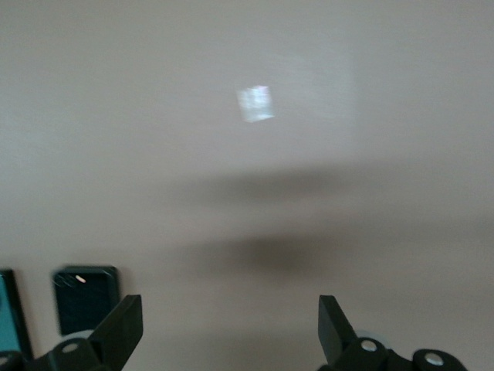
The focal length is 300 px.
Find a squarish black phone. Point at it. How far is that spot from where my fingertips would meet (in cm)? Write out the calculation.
Where the fingertips would meet: pixel (230, 302), depth ≈ 16.4 cm
Squarish black phone: pixel (84, 298), depth ≈ 33.5 cm
Forward = object depth - fingertip depth = 33.5 - 16.4 = 17.1 cm
Right of the fingertips ≈ -17.6 cm
Down from the fingertips ≈ 6.2 cm
Straight-line distance = √(forward² + right² + down²) = √(17.1² + (-17.6)² + 6.2²) = 25.3 cm
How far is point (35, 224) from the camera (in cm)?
33.9
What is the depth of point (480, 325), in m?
0.31
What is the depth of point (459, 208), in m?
0.29
